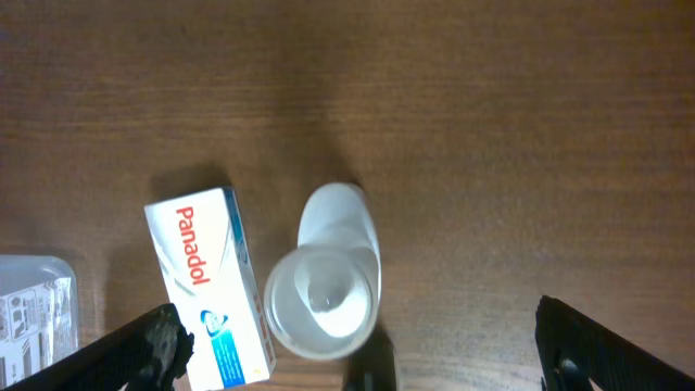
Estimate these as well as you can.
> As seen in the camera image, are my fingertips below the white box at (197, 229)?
yes
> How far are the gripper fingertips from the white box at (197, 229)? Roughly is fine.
15 cm
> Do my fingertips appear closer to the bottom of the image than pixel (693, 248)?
yes
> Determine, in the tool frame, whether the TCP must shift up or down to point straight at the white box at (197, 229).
down
